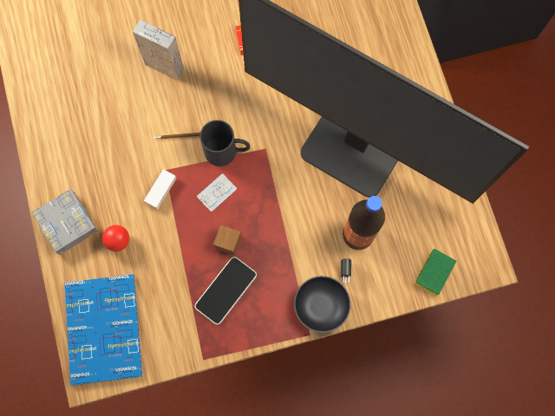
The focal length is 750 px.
Please tell me the depth of the spot at pixel (550,226) as seen from the camera.
(A) 5.02 metres (B) 2.64 metres
Answer: B
How far away from the viewer does the spot at pixel (270,362) sit?
(A) 0.95 metres (B) 1.55 metres (C) 4.09 metres (D) 2.52 metres
Answer: D
Any idea how far the box at (64,222) is from the book at (102,329)?
(A) 0.14 metres (B) 0.27 metres (C) 0.95 metres (D) 0.51 metres
Answer: B
how about the book at (102,329), is it farther than 4.2 metres from the camera
(A) No (B) Yes
Answer: A
